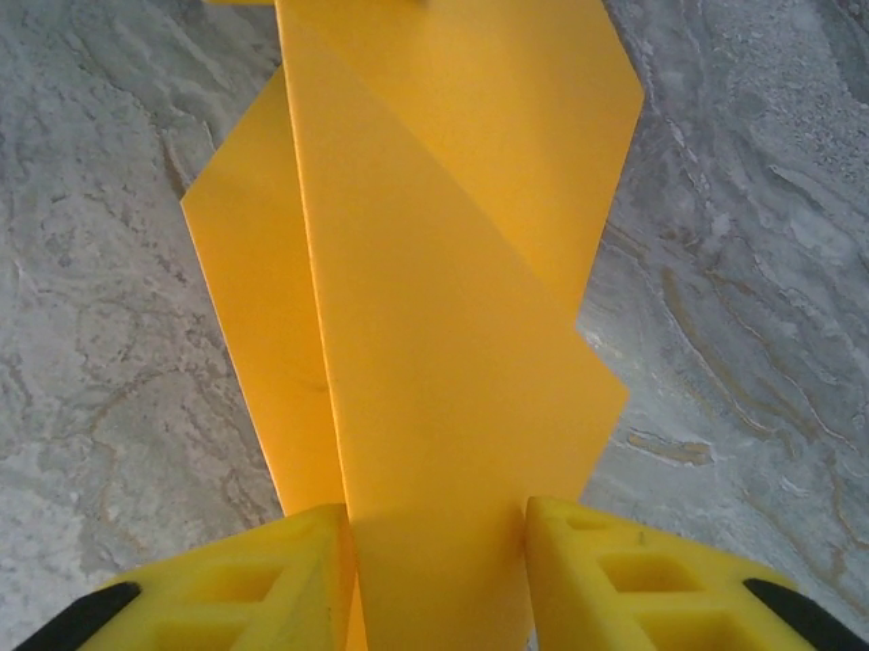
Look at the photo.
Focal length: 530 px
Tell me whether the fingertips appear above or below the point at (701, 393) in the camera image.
The fingertips appear below the point at (701, 393) in the camera image.

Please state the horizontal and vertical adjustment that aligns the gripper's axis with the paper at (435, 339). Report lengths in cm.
Shift 0.1cm left and 3.1cm up.

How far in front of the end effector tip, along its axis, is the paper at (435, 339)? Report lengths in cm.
About 1.1cm along the axis.

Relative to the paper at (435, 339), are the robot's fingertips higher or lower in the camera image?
In the camera image, the robot's fingertips appear lower than the paper at (435, 339).

